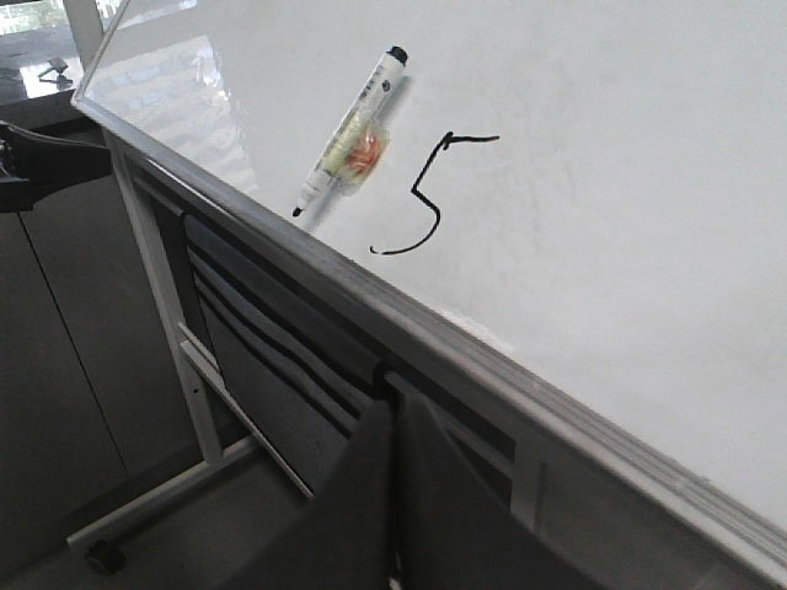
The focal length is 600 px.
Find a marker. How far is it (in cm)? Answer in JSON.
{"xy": [389, 68], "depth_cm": 39.4}
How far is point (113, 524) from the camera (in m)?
1.215
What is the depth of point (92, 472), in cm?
117.8
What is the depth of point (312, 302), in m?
0.527
